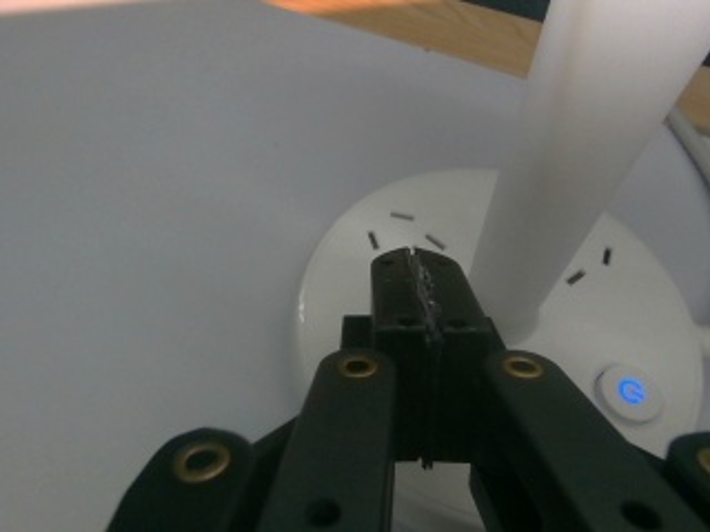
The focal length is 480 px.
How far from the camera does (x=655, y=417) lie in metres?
0.12

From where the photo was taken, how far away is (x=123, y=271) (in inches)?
7.07

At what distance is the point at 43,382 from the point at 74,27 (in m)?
0.21

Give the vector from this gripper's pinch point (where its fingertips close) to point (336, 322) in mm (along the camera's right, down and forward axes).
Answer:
(-16, 7, 23)

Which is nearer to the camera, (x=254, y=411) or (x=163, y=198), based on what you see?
(x=254, y=411)

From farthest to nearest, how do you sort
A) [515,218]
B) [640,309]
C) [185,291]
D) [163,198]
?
[163,198] → [185,291] → [640,309] → [515,218]

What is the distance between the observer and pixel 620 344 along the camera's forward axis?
130 millimetres

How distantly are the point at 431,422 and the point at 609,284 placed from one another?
9.6 centimetres

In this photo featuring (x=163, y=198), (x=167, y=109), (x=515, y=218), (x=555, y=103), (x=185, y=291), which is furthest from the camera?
(x=167, y=109)

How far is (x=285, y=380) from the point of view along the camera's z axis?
157mm

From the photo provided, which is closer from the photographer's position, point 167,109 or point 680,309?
point 680,309

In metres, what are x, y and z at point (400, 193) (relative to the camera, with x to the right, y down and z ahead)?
(0.015, -0.024, 0.162)

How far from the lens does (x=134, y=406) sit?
152mm

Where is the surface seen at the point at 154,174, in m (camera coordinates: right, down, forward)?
(-0.086, -0.040, 0.207)

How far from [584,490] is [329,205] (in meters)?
0.16

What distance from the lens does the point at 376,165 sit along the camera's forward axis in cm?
21.1

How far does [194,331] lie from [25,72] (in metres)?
0.18

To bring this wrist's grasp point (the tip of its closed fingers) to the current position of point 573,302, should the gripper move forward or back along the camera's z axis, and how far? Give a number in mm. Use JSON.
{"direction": "forward", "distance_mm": 26}

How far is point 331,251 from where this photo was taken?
0.15 meters

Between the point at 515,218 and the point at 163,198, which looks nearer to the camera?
the point at 515,218

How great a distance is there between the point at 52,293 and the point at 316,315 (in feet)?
0.34

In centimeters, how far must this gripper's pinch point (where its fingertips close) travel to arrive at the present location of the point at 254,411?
6.8

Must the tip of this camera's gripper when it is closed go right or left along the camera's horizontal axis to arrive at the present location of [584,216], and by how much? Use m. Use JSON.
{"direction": "right", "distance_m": 0.033}

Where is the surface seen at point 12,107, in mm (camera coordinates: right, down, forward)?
(-164, -76, 231)

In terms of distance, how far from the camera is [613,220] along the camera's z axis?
0.16m

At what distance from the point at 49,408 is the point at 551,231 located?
15.5cm

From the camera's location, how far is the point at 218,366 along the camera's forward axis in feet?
0.52
